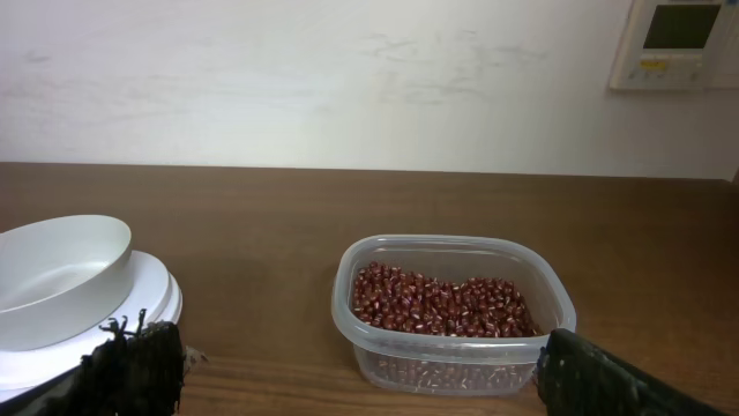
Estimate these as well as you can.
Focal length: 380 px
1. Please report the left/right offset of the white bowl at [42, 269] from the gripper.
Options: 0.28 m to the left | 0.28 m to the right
0.28 m to the left
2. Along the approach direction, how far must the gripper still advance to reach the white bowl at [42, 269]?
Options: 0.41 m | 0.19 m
0.19 m
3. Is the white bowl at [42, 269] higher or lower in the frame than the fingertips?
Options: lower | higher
higher
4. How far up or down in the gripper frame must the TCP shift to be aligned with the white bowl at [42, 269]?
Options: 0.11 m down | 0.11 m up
0.11 m down
